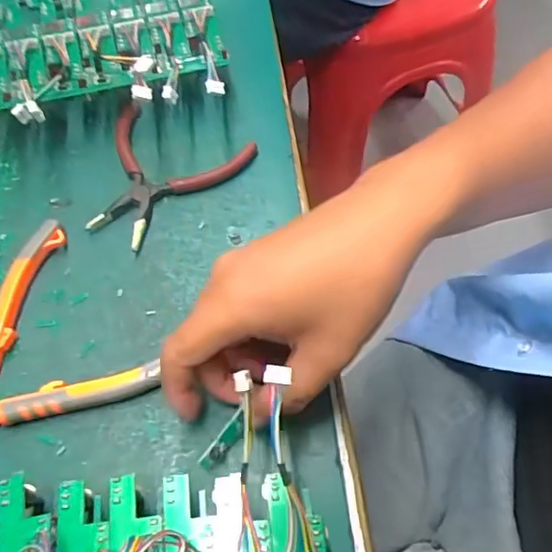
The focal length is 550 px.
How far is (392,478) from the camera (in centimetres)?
40.8

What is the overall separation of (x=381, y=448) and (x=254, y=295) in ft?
0.71

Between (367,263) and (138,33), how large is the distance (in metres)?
0.27

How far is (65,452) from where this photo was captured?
31.2 centimetres

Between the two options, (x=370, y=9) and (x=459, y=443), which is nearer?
(x=459, y=443)

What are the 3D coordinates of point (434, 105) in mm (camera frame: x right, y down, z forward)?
(387, -417, 1352)

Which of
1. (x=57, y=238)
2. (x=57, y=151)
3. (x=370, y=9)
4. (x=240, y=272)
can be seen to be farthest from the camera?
(x=370, y=9)

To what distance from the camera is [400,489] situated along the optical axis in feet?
1.34

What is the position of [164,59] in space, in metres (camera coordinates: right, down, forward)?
(-0.079, -0.154, 0.394)

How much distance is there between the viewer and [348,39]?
2.701 feet

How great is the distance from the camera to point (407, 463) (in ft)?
1.34

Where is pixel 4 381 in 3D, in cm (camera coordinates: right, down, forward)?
(-16.2, 6.3, 33.1)

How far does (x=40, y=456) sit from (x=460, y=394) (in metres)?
0.28

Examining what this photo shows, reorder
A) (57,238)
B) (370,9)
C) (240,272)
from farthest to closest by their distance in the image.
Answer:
(370,9), (57,238), (240,272)

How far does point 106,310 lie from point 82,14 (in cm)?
23.2

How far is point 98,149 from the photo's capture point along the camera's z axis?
1.345ft

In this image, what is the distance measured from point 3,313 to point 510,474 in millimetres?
336

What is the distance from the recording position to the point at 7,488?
0.27 meters

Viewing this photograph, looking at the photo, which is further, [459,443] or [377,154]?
[377,154]

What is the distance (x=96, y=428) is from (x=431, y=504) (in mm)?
248

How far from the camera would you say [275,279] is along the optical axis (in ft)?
0.84

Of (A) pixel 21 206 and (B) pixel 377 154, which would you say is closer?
(A) pixel 21 206

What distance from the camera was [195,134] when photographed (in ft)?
1.35
